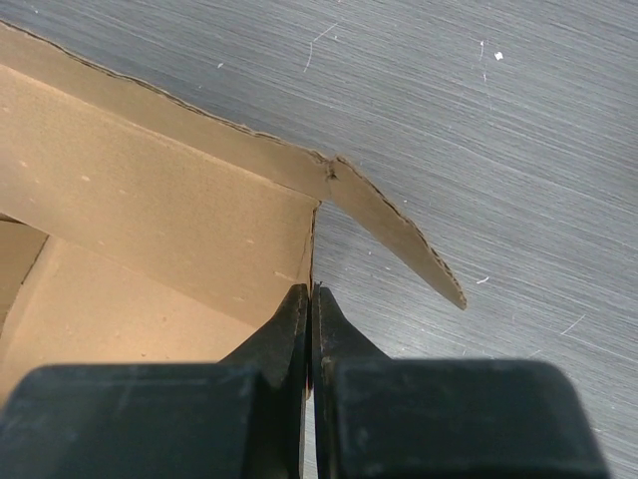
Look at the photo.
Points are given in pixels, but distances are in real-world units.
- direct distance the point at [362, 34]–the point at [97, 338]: 37.6 cm.
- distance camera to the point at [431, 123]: 36.4 cm.
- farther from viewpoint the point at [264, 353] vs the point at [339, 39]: The point at [339, 39].
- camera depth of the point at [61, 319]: 36.0 cm.
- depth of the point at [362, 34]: 36.6 cm.
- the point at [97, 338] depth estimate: 35.9 cm.
